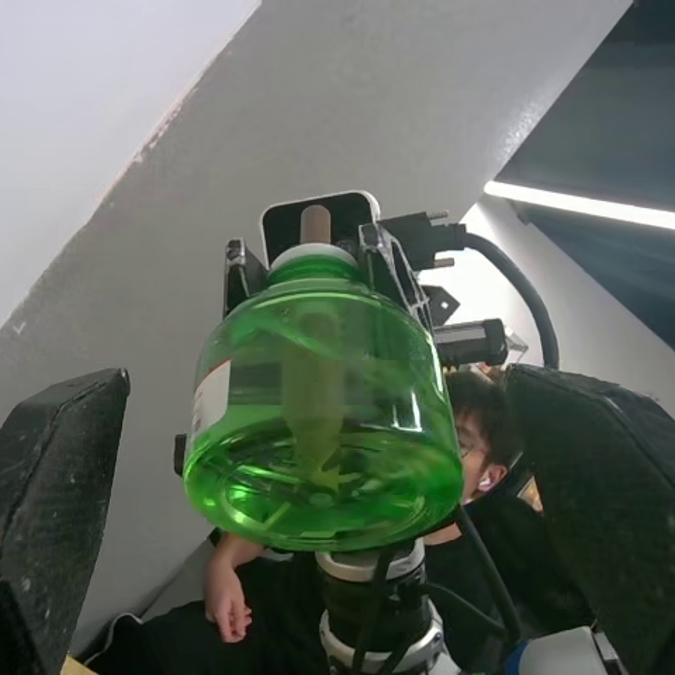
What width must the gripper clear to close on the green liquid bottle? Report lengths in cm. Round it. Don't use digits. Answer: four centimetres
